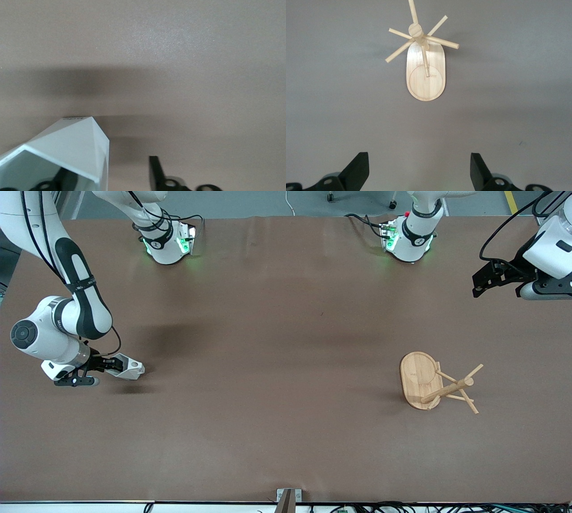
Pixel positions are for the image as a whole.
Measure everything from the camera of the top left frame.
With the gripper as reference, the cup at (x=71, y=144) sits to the left.
